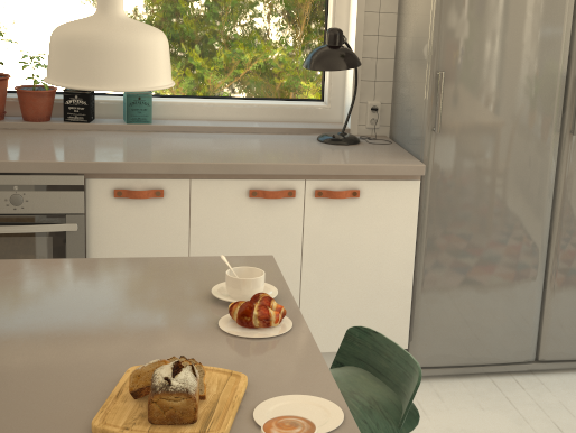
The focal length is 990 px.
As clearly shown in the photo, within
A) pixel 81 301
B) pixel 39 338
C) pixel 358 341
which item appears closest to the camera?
pixel 39 338

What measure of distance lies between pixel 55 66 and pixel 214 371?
0.66m

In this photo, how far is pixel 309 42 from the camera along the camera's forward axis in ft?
14.1

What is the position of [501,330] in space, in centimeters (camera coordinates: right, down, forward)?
(88, 47, 406)

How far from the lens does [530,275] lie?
13.2 ft

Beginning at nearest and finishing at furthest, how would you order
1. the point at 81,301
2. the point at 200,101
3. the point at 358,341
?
the point at 81,301, the point at 358,341, the point at 200,101

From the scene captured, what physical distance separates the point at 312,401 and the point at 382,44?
8.35 feet

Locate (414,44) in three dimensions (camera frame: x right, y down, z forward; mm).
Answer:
(502, -686, 3925)

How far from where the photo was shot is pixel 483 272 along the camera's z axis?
13.0 feet

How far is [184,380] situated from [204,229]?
76.1 inches

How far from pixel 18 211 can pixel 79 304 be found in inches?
49.7

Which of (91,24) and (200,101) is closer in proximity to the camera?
(91,24)

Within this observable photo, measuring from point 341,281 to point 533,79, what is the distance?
1085 mm

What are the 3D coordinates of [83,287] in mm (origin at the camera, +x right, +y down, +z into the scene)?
(-493, 172, 2491)

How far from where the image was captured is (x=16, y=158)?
3.53m

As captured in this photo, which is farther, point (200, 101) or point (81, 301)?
point (200, 101)

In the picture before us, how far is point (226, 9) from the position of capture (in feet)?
13.8

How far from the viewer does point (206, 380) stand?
1.95 m

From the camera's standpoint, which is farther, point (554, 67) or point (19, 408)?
point (554, 67)

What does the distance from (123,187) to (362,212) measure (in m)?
0.88

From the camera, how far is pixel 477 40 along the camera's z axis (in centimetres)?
371

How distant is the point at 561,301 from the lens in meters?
4.07

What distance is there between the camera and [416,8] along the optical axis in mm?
3894
